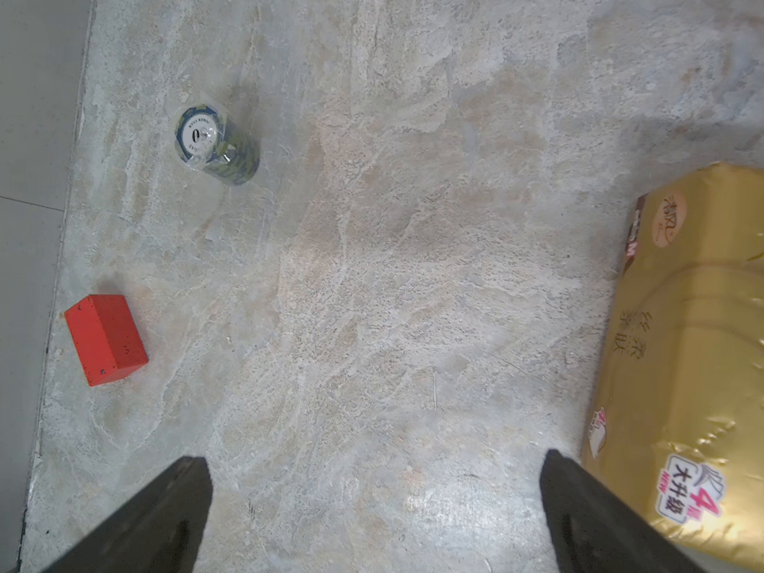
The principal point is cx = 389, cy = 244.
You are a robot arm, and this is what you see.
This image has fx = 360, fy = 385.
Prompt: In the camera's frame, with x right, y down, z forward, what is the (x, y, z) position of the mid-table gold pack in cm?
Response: (14.8, 4.1, 14.4)

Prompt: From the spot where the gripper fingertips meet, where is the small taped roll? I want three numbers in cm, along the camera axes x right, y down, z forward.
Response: (-10.5, -12.1, 13.9)

